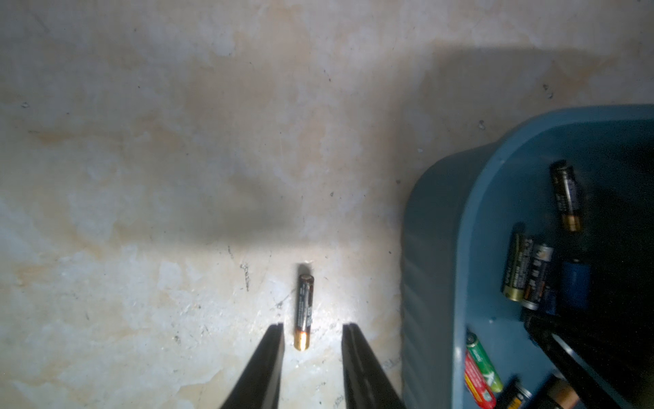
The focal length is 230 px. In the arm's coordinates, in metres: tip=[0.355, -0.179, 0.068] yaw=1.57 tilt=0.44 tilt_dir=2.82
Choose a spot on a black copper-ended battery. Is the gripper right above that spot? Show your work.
Black copper-ended battery: pixel (305, 280)
Going straight down, the gripper lands at: (308, 289)
Gap right in the picture ≈ -0.002 m
Gap up in the picture ≈ 0.005 m
Picture right, in the arm's axes = (cos(yaw), sin(yaw)) = (cos(1.57), sin(1.57)) = (0.001, 1.000)
Picture up, in the arm's axes = (-sin(yaw), cos(yaw)) = (-1.000, 0.001)
Move = gap right · picture right + gap up · picture up = -0.002 · (0.001, 1.000) + 0.005 · (-1.000, 0.001) = (-0.005, -0.002) m
Target = tip + move = (0.355, -0.179) + (-0.005, -0.002) = (0.350, -0.181) m
Distance to move = √((-0.005)² + (-0.002)²) = 0.005 m
Lined up (within 0.02 m)? 0.005 < 0.02, so yes
